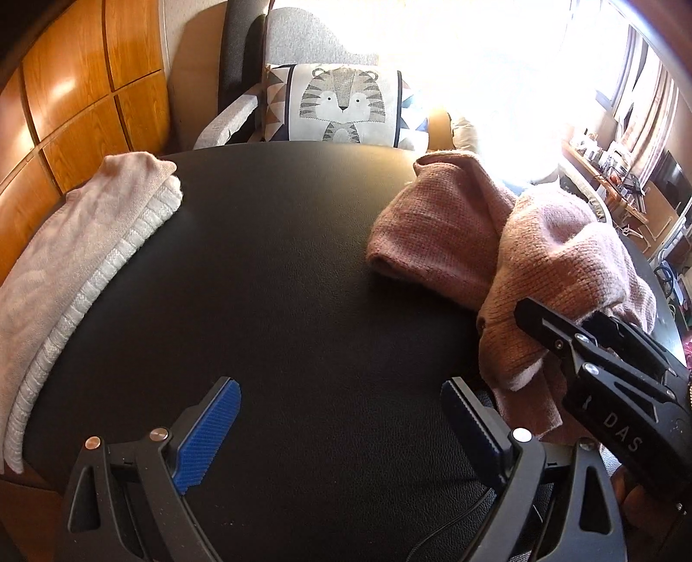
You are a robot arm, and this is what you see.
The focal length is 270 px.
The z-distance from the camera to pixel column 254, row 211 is 23.2 centimeters.
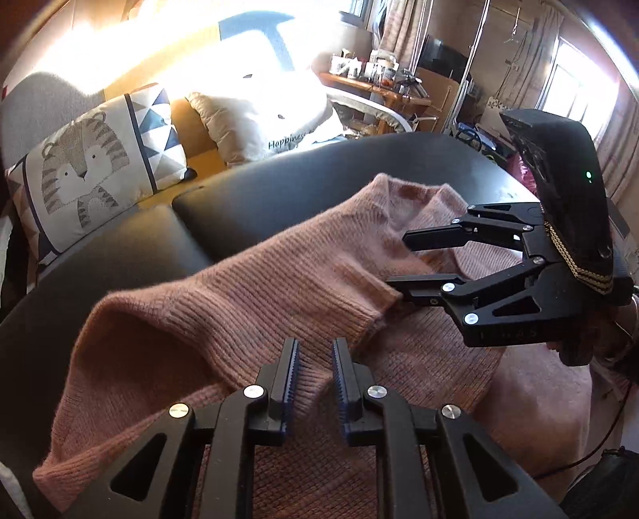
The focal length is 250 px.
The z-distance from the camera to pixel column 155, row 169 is 48.9 centimeters.
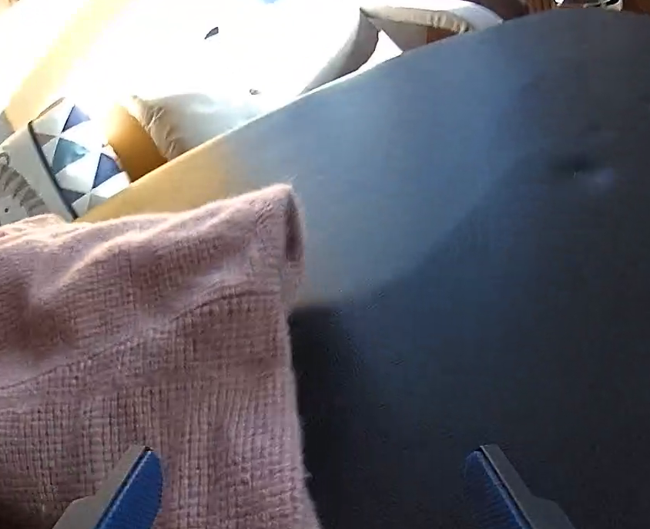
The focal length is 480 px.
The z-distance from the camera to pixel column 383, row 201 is 22.0 centimeters.
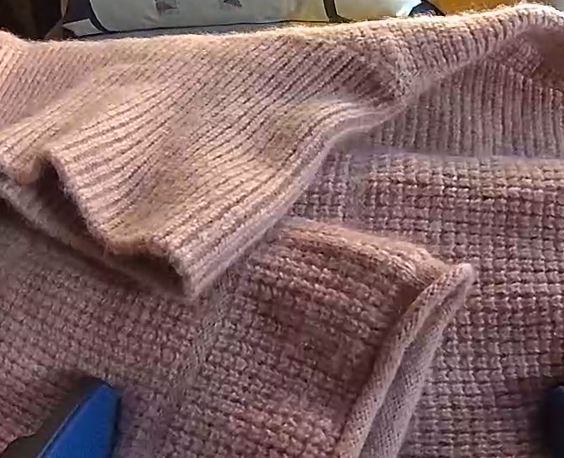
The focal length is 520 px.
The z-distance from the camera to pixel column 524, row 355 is 10.7 centimeters.
